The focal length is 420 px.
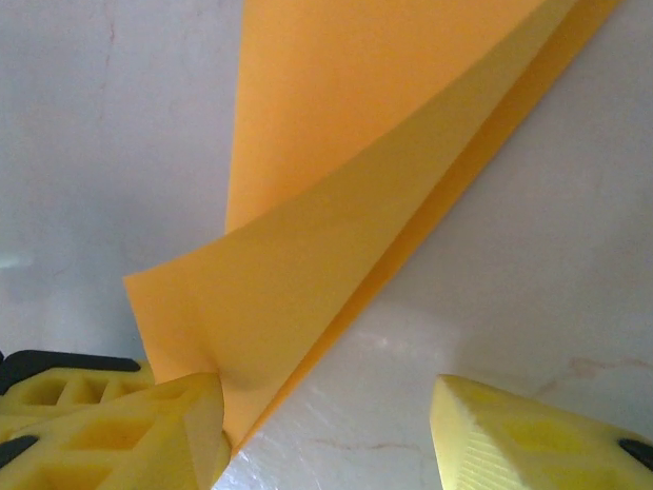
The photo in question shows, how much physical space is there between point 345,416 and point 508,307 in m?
0.060

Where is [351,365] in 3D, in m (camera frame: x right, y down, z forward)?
(0.007, 0.033, 0.115)

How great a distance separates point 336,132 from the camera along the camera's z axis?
97 millimetres

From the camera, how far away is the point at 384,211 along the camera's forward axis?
3.55 inches

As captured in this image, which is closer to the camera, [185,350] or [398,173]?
[398,173]

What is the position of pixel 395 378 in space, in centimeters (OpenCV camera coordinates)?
(1.8, 3.5, 10.7)

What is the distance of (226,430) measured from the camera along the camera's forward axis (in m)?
0.121

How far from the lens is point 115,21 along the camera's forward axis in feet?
0.438

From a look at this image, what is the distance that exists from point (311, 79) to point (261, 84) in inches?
0.62

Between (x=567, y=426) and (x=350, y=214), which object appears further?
(x=350, y=214)

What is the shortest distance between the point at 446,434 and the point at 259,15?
104 millimetres

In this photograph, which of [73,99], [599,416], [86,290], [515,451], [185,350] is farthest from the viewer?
[86,290]

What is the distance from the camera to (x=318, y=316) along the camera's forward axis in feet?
0.338

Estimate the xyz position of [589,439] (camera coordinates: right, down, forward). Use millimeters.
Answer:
(41, 30, 64)

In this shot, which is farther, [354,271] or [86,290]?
[86,290]

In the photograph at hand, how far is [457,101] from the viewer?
0.079 m

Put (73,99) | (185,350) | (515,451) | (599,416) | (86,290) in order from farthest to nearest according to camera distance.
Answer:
(86,290), (73,99), (185,350), (599,416), (515,451)

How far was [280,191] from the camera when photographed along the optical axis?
0.363 ft

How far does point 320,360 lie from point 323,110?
7.0 centimetres

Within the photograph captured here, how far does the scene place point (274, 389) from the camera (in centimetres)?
11.3

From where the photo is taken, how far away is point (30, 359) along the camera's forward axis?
128 millimetres

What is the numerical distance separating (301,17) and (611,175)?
72 millimetres

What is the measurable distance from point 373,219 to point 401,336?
0.032 m
